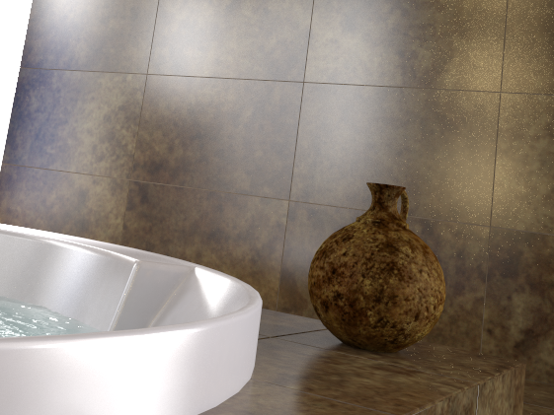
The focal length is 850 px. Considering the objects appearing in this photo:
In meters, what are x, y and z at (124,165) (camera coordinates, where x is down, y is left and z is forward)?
(-0.14, 0.51, 2.85)

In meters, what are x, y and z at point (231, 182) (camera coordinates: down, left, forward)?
(-0.08, 0.14, 2.66)

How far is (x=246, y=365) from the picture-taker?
104cm

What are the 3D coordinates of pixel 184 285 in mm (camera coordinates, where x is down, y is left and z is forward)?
(133, 164, 1557)

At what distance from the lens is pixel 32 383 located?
66 cm

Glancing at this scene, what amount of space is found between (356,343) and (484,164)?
1.02 meters

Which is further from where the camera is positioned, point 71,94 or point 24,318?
point 71,94

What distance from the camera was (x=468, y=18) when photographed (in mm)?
2350

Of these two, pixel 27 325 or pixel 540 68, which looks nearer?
pixel 27 325

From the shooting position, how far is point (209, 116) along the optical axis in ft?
8.91

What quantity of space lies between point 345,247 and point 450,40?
3.74 feet

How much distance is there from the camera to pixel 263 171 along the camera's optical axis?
2616mm

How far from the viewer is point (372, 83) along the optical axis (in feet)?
8.11

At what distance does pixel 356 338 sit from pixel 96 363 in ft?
2.55

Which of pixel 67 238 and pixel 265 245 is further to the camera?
pixel 265 245

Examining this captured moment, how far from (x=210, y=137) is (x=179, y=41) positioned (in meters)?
0.35

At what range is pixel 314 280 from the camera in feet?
4.80

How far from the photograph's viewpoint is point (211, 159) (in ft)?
8.86

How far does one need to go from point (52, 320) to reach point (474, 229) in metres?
1.18

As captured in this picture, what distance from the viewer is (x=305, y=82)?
257 centimetres

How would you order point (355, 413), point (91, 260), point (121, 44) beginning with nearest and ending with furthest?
point (355, 413) → point (91, 260) → point (121, 44)

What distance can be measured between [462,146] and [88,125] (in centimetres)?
130

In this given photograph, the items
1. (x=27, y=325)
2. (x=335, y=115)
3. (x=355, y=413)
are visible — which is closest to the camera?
(x=355, y=413)
